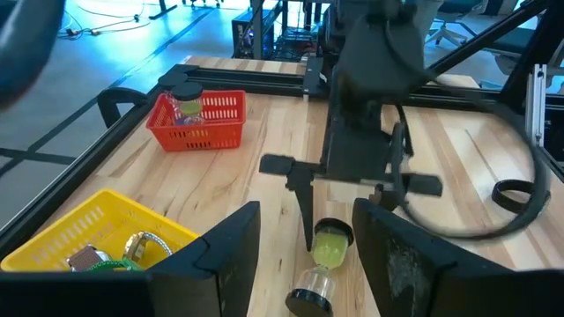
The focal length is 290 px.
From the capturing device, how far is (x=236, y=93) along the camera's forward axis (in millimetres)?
527

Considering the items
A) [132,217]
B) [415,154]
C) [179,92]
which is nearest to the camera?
[132,217]

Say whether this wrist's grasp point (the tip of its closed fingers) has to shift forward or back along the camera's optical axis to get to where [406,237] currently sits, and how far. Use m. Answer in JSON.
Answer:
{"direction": "back", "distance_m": 0.037}

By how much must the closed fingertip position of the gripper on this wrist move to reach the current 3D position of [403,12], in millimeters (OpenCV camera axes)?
(79, -130, 102)

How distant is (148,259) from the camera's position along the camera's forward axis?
0.32 metres

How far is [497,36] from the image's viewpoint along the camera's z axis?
0.50m

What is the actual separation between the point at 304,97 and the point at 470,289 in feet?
1.95

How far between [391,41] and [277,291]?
261 mm

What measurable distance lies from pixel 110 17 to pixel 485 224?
4.97 metres

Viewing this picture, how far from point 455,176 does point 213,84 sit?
1.687 feet

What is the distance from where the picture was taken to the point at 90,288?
34mm

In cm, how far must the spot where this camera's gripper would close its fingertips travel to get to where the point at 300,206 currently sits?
19.1

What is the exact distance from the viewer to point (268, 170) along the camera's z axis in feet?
0.96

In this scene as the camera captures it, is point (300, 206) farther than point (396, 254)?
Yes

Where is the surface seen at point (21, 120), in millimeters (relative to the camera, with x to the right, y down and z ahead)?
(-1944, -304, 2092)

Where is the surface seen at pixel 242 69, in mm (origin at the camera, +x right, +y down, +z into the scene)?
(-106, -237, 734)

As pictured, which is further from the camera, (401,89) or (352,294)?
(352,294)

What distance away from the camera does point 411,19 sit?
21.5 centimetres

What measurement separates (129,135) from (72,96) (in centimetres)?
242.8

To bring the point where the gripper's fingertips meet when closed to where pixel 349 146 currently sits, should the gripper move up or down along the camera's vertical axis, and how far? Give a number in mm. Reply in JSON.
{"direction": "up", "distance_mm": 31}

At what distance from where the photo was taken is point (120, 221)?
35.0 centimetres

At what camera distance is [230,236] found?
7.4 centimetres

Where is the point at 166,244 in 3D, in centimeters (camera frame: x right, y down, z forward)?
(-13.0, 9.2, 31.5)

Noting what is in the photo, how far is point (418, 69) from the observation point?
205 mm

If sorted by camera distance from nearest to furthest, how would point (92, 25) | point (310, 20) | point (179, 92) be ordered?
point (179, 92), point (310, 20), point (92, 25)

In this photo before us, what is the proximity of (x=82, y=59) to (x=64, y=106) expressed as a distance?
0.99 m
